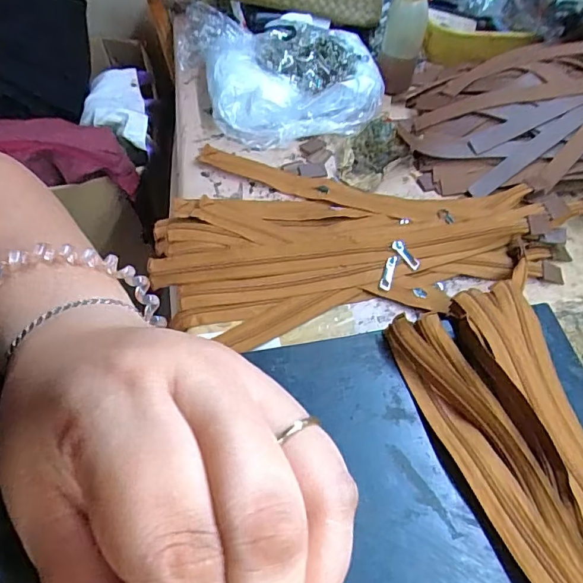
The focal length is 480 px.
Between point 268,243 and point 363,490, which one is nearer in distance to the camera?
point 363,490

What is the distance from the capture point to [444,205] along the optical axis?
20.01 inches

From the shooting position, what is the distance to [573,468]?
33.7cm

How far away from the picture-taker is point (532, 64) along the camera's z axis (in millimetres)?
555

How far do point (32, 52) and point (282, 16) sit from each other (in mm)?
395

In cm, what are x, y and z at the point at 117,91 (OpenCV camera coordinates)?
(-27.3, -31.5, 75.0)

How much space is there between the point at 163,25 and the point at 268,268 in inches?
19.24

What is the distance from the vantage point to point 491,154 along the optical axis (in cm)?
53.1

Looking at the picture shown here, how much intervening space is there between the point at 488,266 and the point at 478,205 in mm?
71

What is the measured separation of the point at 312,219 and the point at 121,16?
22.71 inches

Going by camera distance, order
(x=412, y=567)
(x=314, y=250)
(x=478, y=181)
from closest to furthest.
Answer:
1. (x=412, y=567)
2. (x=314, y=250)
3. (x=478, y=181)

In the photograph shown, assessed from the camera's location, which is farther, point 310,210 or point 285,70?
point 285,70

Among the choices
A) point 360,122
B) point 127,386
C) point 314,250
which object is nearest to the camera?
point 127,386

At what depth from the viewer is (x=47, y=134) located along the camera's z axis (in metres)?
0.625

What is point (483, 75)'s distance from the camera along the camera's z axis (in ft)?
1.836

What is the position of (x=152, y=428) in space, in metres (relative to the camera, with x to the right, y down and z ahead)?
(-0.030, 0.030, 0.105)

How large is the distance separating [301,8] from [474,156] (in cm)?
29.6

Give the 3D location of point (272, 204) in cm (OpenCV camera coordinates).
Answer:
(-2.1, -9.4, 51.4)

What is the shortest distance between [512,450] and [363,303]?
6.91 inches

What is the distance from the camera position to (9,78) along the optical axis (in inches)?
26.98

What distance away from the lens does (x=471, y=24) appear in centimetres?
66.9

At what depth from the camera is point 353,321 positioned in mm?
444

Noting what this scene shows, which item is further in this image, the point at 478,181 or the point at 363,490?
the point at 478,181
